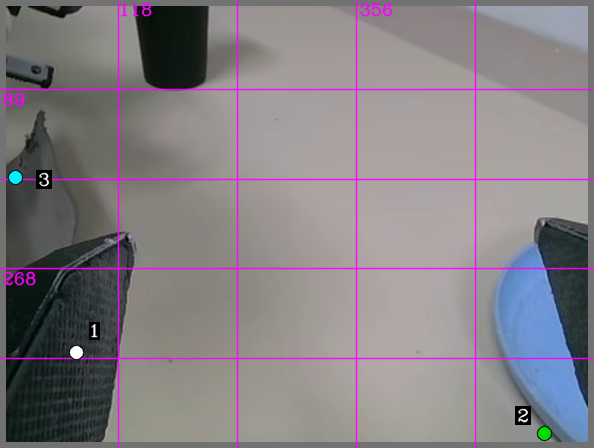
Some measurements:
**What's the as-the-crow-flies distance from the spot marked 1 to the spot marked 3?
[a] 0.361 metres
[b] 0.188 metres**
[a] 0.361 metres

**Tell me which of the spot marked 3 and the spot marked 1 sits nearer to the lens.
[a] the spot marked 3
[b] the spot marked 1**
[b] the spot marked 1

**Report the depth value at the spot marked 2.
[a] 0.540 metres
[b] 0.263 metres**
[b] 0.263 metres

